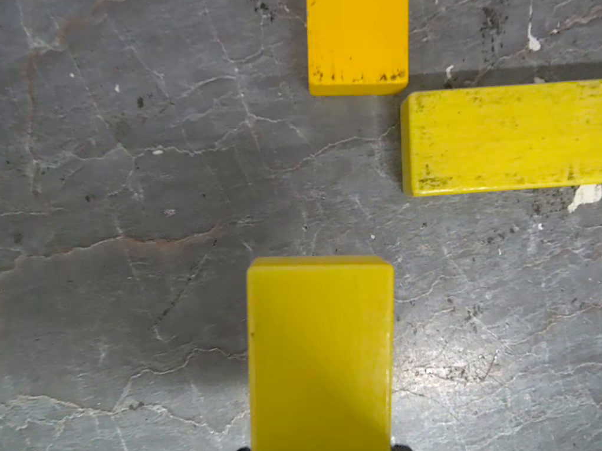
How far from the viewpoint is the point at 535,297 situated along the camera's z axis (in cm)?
13.4

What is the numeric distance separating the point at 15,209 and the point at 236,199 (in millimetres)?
75

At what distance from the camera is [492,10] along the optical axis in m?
0.128

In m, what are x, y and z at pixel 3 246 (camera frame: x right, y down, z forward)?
(-0.101, 0.007, 0.141)

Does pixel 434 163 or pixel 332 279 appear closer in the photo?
pixel 332 279

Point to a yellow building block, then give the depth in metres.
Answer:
(320,357), 0.074 metres

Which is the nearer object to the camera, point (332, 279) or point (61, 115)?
point (332, 279)

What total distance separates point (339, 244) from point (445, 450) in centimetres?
8.3

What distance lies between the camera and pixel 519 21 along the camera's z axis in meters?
0.128

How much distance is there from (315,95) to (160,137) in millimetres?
53

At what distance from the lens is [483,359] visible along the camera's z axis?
0.136 meters

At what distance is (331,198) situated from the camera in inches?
5.30

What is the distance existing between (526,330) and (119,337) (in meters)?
0.145

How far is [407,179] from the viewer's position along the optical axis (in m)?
0.124

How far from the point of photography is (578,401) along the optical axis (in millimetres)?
136

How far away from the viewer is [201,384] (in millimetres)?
142

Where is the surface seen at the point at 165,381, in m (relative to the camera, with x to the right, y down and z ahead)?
(-0.048, 0.053, 0.142)

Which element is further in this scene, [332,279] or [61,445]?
[61,445]
